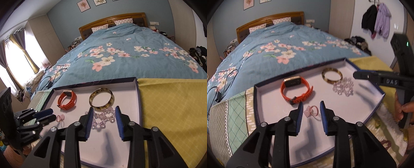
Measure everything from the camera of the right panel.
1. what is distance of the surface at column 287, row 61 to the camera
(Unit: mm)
382 millimetres
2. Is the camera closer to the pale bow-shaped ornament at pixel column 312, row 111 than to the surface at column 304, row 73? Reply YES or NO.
YES
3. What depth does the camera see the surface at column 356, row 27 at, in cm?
124 centimetres
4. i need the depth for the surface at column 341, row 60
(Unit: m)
0.25 metres
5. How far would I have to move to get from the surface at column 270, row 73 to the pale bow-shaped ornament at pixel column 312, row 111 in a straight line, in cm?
28 centimetres
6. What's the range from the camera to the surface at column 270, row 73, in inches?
13 inches
